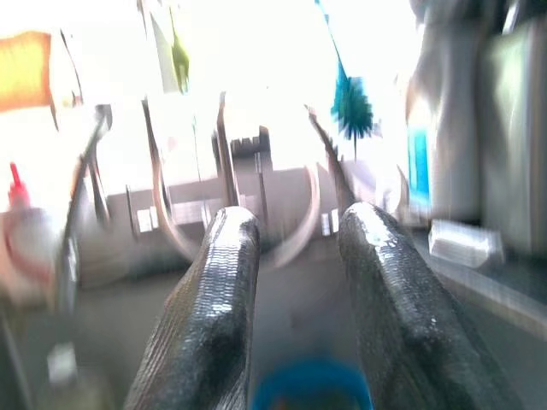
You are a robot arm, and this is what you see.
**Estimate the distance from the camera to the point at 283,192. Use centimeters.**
around 52.0 centimeters

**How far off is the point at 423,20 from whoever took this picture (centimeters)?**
around 42.0 centimeters

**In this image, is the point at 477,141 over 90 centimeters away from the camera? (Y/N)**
N

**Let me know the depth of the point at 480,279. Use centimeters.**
around 33.4 centimeters

